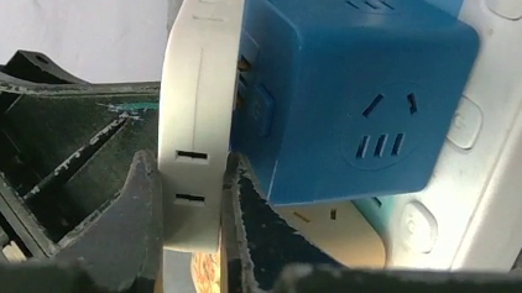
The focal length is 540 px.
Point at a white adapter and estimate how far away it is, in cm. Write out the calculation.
Pixel: (199, 67)
Edge pixels: (160, 117), (230, 124)
Size in the image = √((230 - 160)² + (124 - 117)²) = 70 px
Real size ≈ 1.6 cm
Distance = focal length · real size / size in the image = 540 · 1.6 / 70 = 12.3 cm
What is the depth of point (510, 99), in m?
0.148
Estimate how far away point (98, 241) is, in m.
0.086
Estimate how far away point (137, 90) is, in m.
0.185
